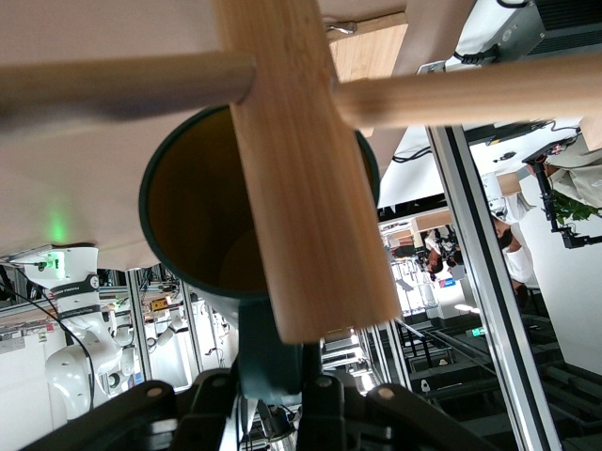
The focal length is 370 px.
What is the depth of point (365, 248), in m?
0.076
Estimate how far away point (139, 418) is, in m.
0.100
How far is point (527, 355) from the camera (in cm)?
48.3
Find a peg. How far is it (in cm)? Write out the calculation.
Position in the image: (122, 79)
Edges: (121, 59), (129, 120)
Size in pixels = sqrt((129 - 121)^2 + (120 - 59)^2) = 62 px
Physical size ≈ 1.0 cm
Distance = focal length * physical size / size in pixels = 370 * 1.0 / 62 = 6.0 cm
